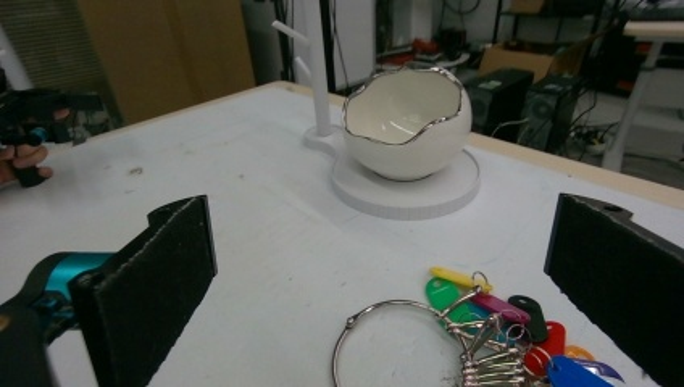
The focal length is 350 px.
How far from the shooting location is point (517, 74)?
68.65 inches

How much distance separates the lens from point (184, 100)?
2.106m

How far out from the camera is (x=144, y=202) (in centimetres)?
40.8

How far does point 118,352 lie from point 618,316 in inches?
3.72

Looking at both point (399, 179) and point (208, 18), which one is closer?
point (399, 179)

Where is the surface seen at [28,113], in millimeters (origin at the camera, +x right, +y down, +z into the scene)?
(-374, -95, 415)

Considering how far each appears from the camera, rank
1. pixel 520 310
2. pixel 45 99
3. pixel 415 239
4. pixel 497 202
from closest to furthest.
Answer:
pixel 520 310, pixel 415 239, pixel 497 202, pixel 45 99

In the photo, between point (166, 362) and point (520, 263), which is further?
point (520, 263)

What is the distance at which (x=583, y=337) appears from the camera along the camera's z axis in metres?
0.224

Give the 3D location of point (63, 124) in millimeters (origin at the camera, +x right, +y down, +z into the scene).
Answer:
(-333, -81, 417)

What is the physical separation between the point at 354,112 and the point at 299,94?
362 millimetres

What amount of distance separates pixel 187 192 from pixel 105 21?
191.2cm

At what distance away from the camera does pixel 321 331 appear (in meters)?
0.243

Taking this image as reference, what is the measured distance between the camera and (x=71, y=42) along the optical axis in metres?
2.652

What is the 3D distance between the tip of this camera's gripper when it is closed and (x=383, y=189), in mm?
256

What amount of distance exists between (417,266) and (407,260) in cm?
1.1

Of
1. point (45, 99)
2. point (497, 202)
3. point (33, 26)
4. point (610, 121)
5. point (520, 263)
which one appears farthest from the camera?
point (33, 26)

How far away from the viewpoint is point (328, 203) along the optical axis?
375mm

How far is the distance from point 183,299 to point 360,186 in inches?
11.96

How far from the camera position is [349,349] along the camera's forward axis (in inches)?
9.08

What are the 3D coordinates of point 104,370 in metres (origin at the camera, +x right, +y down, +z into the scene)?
(-0.037, 0.028, 0.054)

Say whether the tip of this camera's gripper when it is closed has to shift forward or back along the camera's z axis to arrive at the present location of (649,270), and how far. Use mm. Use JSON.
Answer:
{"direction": "back", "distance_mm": 48}

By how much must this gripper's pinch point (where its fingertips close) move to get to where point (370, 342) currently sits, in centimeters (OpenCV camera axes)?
(1.0, 9.3, 12.1)

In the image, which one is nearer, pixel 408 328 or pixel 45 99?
pixel 408 328

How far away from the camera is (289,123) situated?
58.2 centimetres

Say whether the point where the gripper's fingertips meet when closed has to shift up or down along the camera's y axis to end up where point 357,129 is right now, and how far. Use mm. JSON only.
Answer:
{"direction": "up", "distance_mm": 76}

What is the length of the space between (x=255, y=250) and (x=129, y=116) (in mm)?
2102
